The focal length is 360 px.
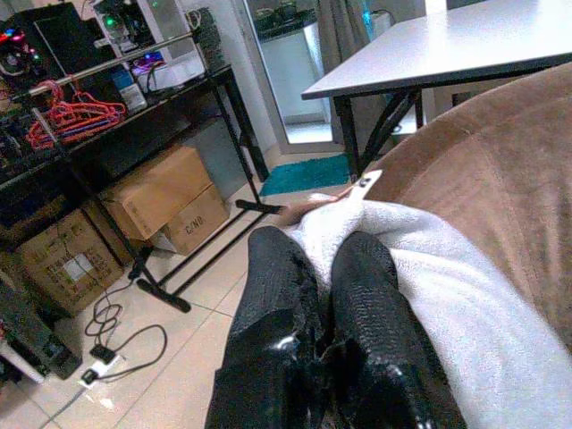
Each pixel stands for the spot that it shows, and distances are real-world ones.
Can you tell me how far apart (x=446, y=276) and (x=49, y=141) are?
1380 mm

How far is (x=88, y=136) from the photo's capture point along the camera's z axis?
1243mm

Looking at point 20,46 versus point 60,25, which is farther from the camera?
point 20,46

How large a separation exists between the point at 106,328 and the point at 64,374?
200mm

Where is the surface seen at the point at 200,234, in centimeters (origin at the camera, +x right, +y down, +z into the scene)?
(-41.3, 10.9, 169.0)

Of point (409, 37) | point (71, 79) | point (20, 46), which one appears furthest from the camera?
point (20, 46)

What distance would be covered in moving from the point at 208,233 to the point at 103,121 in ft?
2.357

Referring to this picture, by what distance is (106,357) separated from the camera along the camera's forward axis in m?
1.204

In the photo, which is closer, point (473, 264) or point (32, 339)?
point (473, 264)

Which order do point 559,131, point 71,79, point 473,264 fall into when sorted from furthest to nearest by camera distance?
point 71,79 → point 559,131 → point 473,264

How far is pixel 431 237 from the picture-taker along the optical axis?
0.113 m

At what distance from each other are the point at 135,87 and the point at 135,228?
587mm

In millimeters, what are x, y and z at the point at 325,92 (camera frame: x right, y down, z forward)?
(79, -253, 770)

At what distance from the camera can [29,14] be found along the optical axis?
1.070m

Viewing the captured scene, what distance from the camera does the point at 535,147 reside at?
17.05 inches

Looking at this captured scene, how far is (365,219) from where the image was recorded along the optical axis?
0.345 feet

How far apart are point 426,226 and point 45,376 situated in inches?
63.67

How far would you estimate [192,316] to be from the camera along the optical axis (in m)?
1.324

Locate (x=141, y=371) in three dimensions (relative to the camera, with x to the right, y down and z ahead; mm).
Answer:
(-487, 528, 1188)

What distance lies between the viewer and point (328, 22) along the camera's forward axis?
5.037ft

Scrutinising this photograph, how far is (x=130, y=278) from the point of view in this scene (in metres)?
1.626

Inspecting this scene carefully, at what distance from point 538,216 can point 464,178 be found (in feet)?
0.317

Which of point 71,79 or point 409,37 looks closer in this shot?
point 409,37
